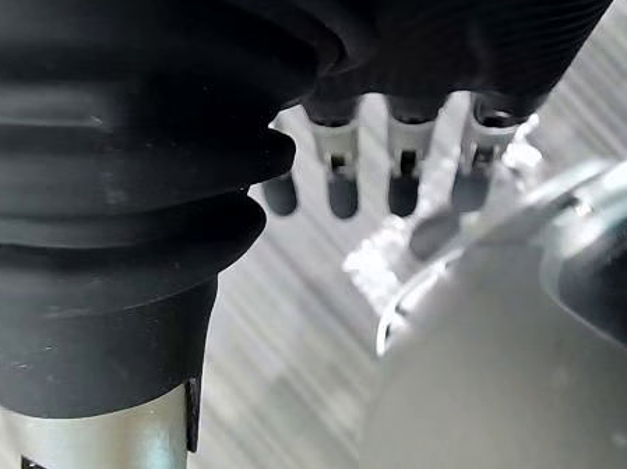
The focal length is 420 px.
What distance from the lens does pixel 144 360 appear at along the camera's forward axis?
2.46 inches

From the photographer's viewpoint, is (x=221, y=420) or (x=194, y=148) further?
(x=221, y=420)

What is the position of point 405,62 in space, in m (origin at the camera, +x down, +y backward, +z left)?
(-0.030, -0.075, -0.017)

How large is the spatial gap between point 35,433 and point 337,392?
1.853 feet

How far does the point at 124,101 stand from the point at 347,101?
6.1 cm

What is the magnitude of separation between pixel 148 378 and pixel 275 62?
49mm

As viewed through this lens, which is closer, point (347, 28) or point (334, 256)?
point (347, 28)

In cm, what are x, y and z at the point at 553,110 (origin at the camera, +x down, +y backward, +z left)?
(-17.0, -56.2, -33.2)

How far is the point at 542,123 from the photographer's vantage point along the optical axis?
566mm

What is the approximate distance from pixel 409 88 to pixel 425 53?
0.01 m

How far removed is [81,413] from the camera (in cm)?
6.3

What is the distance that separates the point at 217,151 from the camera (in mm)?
52

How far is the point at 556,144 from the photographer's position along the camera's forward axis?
1.830ft

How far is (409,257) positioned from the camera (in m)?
0.56

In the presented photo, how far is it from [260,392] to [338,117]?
578mm

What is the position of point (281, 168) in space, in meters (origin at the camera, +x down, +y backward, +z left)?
(-0.010, -0.064, 0.005)

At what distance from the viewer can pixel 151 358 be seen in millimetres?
63

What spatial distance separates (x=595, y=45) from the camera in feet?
1.79

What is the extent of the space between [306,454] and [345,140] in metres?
0.59

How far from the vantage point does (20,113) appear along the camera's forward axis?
0.142 feet

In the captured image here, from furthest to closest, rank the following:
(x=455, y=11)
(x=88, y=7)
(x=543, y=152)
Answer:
(x=543, y=152)
(x=455, y=11)
(x=88, y=7)

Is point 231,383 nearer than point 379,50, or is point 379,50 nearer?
point 379,50

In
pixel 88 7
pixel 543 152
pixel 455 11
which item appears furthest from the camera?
pixel 543 152
